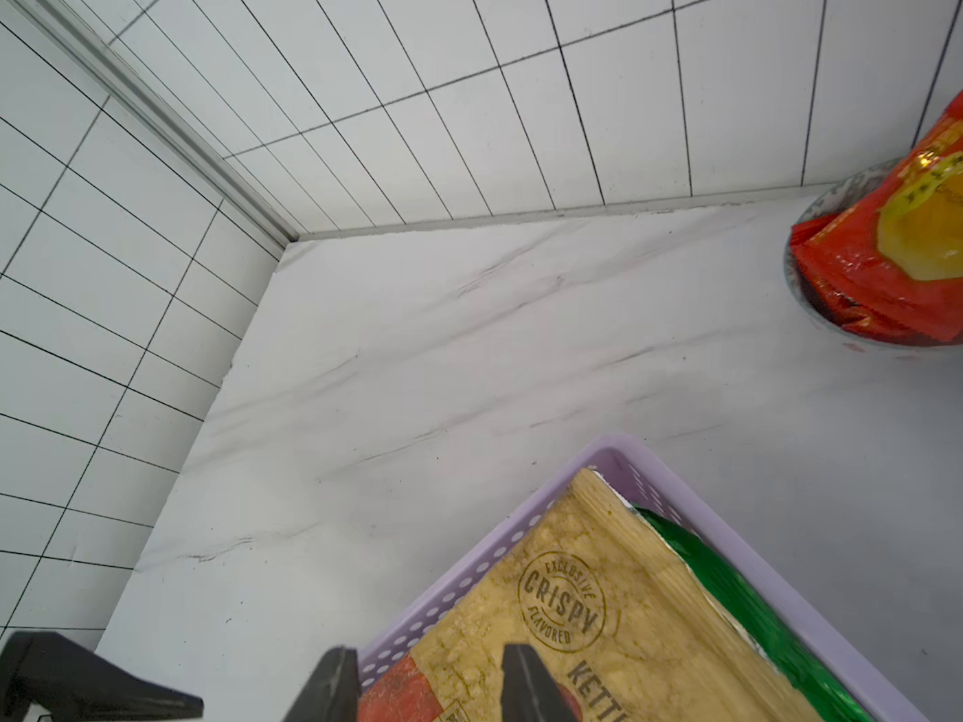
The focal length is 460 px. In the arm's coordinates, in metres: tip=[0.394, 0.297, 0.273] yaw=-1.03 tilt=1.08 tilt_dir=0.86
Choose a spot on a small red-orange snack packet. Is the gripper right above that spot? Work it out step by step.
Small red-orange snack packet: at (907, 247)
Spot straight below the gripper: (612, 686)
Error right in the image: about 0.184 m
Error up in the image: about 0.188 m
Image right, in the arm's axes = (cos(yaw), sin(yaw)) = (cos(-1.03), sin(-1.03)) = (0.515, -0.857)
Image up, in the arm's axes = (-sin(yaw), cos(yaw)) = (0.857, 0.515)
Move = error right * image right + error up * image up = 0.184 * (0.515, -0.857) + 0.188 * (0.857, 0.515) = (0.256, -0.061) m
Goal = tip + move = (0.394, 0.297) + (0.256, -0.061) = (0.650, 0.236) m
Length of the move = sqrt(0.256^2 + (-0.061)^2) = 0.263 m
Lined up (within 0.02 m)? 0.263 >= 0.02, so no
